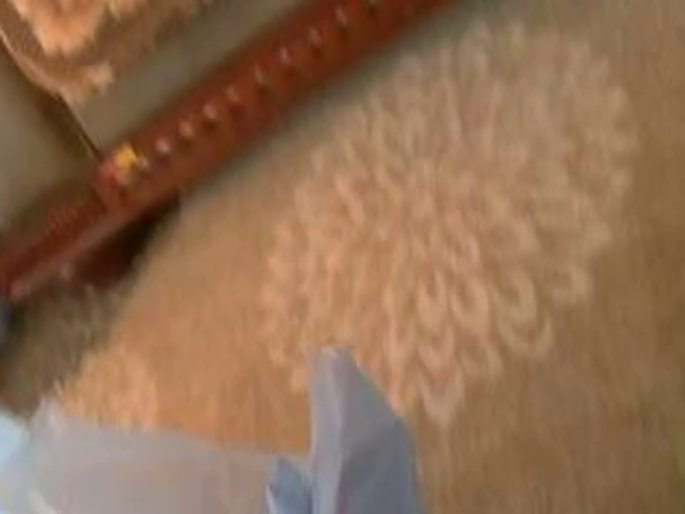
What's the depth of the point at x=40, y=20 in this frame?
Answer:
31.6 inches.
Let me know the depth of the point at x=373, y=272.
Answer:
33.3 inches.
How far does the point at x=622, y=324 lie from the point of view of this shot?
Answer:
25.7 inches.
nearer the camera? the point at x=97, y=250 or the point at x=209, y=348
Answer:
The point at x=209, y=348.
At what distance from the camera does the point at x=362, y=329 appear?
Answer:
31.8 inches.
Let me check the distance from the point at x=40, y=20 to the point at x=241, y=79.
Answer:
9.9 inches.
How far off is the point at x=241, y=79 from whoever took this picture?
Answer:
36.7 inches.
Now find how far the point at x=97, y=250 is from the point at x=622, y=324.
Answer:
31.1 inches.
